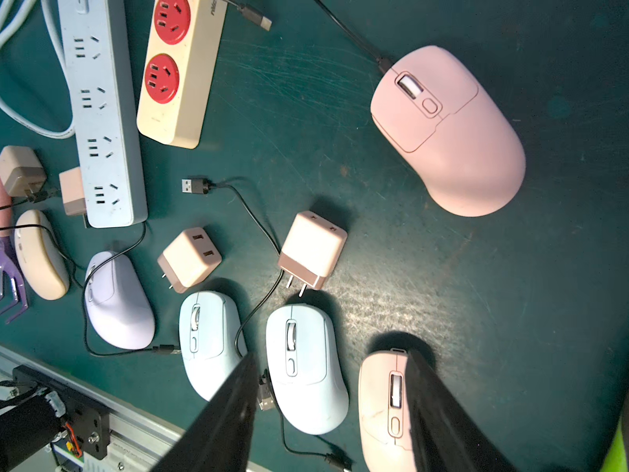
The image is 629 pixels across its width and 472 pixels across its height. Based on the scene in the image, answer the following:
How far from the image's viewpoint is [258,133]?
0.23 metres

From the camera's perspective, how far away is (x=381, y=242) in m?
0.21

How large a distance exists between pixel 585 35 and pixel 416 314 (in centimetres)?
19.5

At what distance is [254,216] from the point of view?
24.5cm

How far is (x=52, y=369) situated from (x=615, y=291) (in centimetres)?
64.2

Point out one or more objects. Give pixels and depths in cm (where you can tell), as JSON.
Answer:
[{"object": "black cable", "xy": [350, 34]}, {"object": "wireless mouse", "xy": [450, 130], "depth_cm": 15.1}]

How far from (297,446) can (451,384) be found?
161mm

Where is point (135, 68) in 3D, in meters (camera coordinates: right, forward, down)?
(-0.180, 0.266, -0.158)

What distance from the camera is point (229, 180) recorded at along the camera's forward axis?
249mm

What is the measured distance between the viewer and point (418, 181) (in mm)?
190

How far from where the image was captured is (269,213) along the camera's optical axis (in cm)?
23.9

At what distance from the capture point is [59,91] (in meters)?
0.32

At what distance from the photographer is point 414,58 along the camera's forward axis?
0.516 ft

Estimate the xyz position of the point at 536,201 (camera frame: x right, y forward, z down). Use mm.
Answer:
(147, 167, -21)

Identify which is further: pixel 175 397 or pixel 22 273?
pixel 22 273

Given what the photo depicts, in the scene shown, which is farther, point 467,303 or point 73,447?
point 73,447

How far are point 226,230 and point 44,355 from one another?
1.273 feet

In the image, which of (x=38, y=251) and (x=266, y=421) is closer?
(x=266, y=421)
